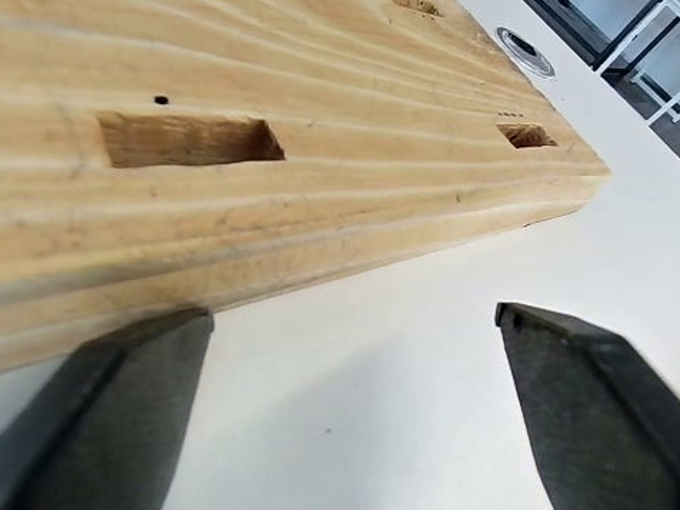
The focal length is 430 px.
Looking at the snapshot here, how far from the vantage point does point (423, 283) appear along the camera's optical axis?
15.4 centimetres

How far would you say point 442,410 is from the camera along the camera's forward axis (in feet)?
0.406

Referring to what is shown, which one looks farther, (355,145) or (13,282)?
(355,145)

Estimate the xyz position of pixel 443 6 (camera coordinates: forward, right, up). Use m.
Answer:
(0.252, 0.061, 0.145)

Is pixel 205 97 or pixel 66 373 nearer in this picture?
pixel 66 373

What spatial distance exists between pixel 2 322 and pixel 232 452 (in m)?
0.050

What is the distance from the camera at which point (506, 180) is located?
159mm

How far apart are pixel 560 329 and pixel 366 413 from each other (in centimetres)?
6.0

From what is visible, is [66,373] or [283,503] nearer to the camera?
[66,373]

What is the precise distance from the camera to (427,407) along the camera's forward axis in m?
0.123

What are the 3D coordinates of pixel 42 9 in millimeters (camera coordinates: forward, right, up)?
(99, -64, 53)

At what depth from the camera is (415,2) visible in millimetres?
232

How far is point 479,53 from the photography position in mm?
228

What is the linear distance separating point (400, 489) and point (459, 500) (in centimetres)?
1.8

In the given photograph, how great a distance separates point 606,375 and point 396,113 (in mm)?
112

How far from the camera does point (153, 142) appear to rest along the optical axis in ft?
0.329

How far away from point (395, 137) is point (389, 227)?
0.115 feet

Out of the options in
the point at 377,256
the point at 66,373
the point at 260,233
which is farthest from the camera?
the point at 377,256

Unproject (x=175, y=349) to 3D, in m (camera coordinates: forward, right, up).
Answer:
(0.079, -0.029, -0.017)

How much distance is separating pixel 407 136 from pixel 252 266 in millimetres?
74

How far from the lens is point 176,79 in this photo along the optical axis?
10.5cm

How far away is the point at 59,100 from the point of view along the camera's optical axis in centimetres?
8.8

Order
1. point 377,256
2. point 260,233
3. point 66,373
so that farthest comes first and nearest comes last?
point 377,256 → point 260,233 → point 66,373
